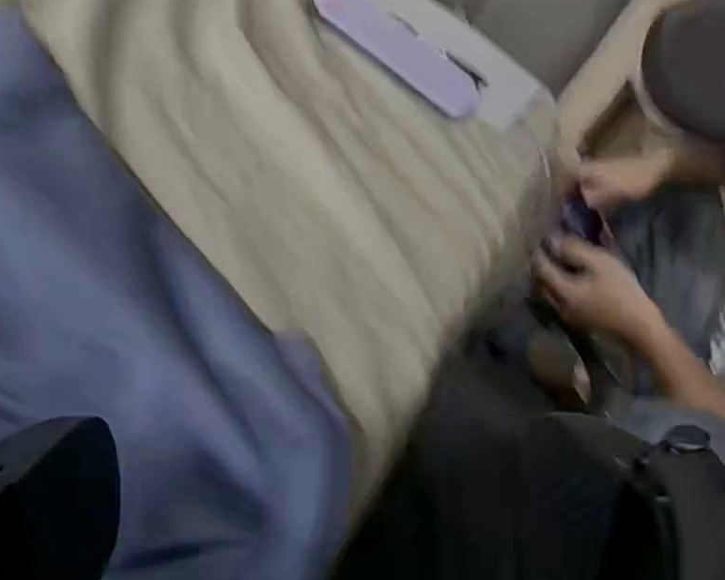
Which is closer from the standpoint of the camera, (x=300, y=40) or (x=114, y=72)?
(x=114, y=72)

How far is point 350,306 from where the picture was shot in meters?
0.257

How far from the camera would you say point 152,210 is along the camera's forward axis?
0.221 m

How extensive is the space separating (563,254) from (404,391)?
0.301m

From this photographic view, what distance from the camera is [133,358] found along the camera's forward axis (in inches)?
7.00

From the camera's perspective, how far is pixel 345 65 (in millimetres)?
401

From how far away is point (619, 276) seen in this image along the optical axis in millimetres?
453

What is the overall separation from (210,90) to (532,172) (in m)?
0.282

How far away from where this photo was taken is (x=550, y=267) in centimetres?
48.4

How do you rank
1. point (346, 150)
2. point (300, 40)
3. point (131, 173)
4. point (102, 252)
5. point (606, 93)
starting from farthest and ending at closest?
point (606, 93) > point (300, 40) > point (346, 150) > point (131, 173) > point (102, 252)

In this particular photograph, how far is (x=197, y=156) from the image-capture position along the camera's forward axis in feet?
0.852

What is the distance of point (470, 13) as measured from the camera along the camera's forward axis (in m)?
0.590

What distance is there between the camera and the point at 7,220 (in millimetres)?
170

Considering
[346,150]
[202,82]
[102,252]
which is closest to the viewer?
[102,252]

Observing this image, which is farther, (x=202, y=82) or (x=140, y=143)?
(x=202, y=82)

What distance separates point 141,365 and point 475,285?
20.4 cm

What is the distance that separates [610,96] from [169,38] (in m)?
0.514

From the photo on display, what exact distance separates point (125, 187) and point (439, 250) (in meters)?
0.183

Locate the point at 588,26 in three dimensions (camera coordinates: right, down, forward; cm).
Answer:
(27.7, -30.0, 54.5)

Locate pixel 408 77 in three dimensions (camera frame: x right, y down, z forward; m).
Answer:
(0.041, -0.180, 0.429)

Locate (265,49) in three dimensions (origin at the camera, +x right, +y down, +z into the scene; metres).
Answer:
(-0.071, -0.175, 0.356)

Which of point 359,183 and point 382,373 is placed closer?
point 382,373

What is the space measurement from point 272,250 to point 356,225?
5.9 cm
